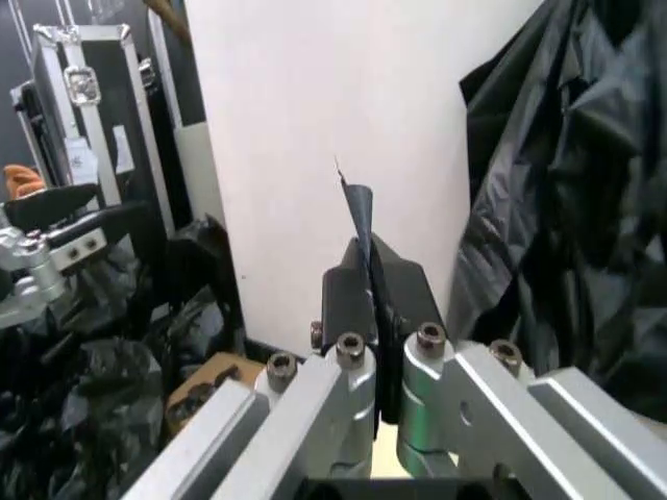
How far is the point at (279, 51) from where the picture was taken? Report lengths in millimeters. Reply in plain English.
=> Seen from the camera, the point at (279, 51) lies at a depth of 598 millimeters.
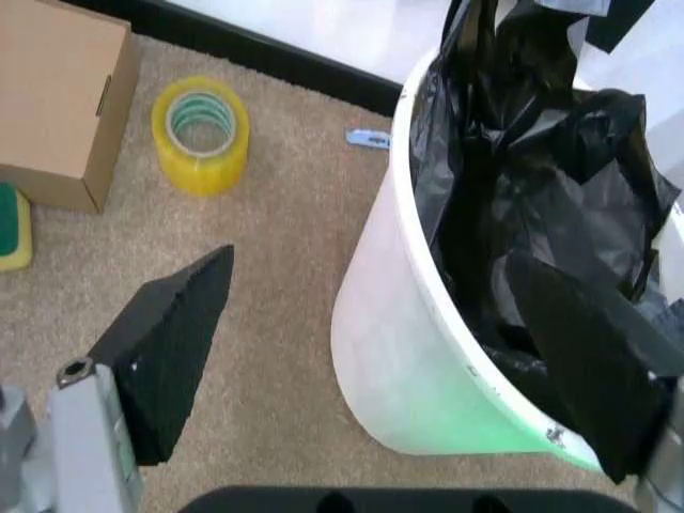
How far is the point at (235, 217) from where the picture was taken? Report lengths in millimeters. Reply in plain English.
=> Seen from the camera, the point at (235, 217) lies at a depth of 469 millimeters.
